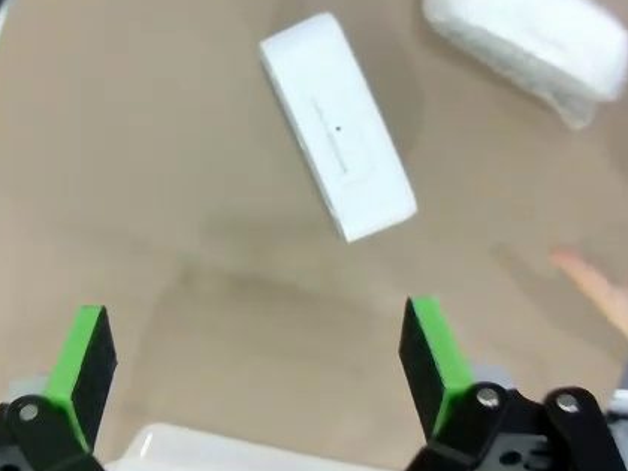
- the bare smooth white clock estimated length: 13 centimeters.
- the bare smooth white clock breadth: 5 centimeters.
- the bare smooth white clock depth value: 31 centimeters.
